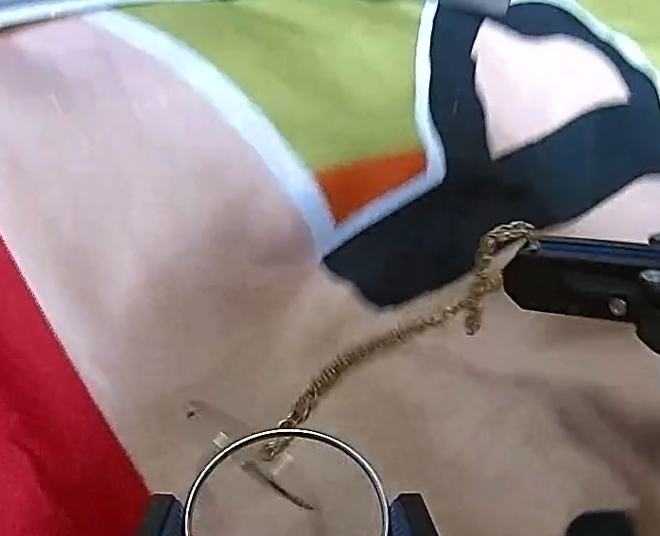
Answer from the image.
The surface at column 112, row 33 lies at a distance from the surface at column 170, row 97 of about 0.04 m.
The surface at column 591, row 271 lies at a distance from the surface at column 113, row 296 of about 0.15 m.
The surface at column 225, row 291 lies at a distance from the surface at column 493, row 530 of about 0.12 m.
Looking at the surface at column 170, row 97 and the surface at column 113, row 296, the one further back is the surface at column 170, row 97.
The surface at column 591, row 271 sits 0.16 m from the camera.
